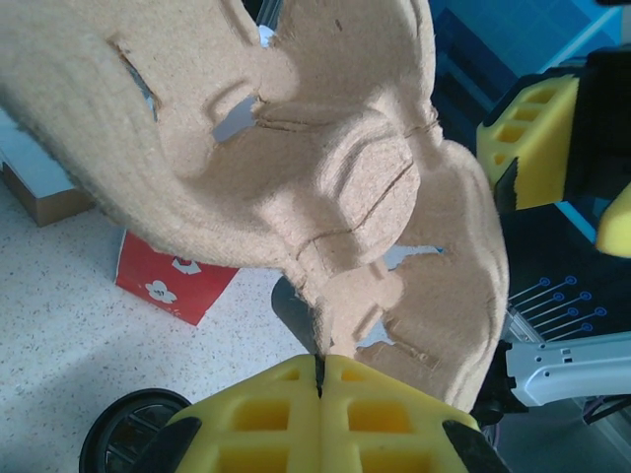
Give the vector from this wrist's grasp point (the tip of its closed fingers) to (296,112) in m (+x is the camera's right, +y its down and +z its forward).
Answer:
(-0.007, -0.069, 0.015)

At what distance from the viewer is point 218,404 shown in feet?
0.220

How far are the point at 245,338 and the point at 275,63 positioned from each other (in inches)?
16.73

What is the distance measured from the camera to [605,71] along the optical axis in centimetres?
16.1

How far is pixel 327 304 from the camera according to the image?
0.091m

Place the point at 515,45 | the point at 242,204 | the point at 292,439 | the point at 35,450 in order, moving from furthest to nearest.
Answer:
the point at 515,45 → the point at 35,450 → the point at 242,204 → the point at 292,439

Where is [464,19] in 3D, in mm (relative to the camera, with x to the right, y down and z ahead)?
(247, -359, 628)

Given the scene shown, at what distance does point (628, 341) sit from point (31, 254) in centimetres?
64.9

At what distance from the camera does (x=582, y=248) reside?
65.0cm

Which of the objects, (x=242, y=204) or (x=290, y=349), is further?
(x=290, y=349)

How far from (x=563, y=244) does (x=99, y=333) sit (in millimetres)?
723

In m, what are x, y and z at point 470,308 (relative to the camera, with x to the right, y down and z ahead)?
(0.061, 0.029, 0.150)

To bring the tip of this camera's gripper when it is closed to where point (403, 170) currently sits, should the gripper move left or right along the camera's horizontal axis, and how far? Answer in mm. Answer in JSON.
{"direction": "right", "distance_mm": 23}

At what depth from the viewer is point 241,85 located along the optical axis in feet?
0.359

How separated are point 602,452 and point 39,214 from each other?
37.45 inches

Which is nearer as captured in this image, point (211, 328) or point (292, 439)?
point (292, 439)

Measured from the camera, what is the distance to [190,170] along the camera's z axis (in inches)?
4.09

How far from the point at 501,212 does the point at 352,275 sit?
65 millimetres

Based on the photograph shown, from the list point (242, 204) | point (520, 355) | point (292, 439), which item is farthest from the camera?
point (520, 355)

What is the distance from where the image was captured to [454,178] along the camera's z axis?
0.126 meters

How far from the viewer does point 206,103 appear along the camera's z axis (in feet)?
0.345

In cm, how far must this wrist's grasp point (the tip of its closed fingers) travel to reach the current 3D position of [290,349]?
43.4

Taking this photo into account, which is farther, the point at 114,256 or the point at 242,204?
the point at 114,256

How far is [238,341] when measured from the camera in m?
0.483

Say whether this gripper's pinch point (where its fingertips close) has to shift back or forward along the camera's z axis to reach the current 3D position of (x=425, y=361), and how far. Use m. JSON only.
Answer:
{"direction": "forward", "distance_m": 0.061}

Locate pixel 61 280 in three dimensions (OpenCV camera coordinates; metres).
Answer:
(-0.285, 0.050, 0.426)

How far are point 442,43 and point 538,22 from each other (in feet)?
0.492
